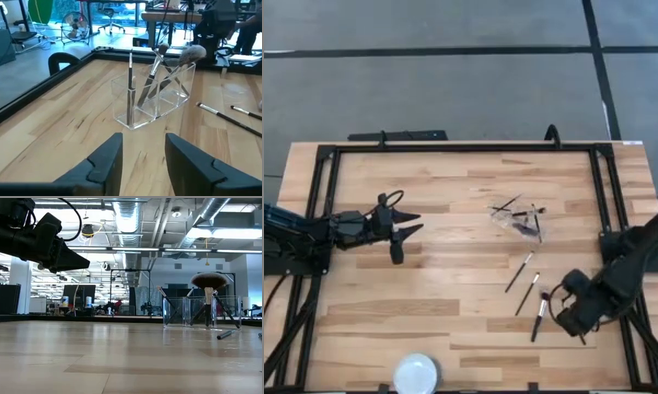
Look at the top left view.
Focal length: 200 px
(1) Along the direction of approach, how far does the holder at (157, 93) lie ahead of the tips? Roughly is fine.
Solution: 28 centimeters
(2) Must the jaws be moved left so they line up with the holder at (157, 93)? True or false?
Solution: False
